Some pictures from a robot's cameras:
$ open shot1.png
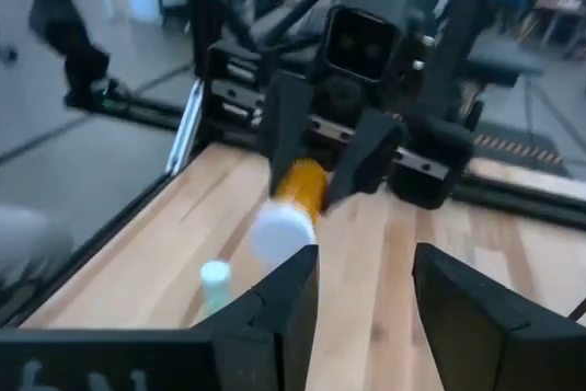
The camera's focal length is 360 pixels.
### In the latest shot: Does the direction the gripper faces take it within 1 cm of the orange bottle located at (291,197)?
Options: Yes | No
No

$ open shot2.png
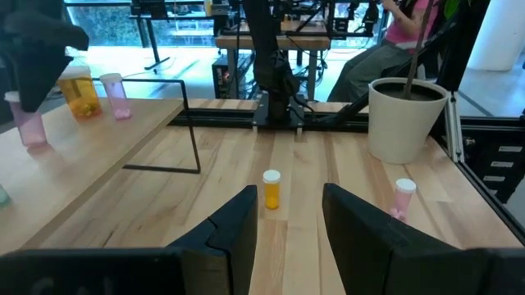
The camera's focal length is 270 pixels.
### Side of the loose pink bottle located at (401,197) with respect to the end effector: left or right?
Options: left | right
right

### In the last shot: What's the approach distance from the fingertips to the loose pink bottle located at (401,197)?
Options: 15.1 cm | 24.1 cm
24.1 cm

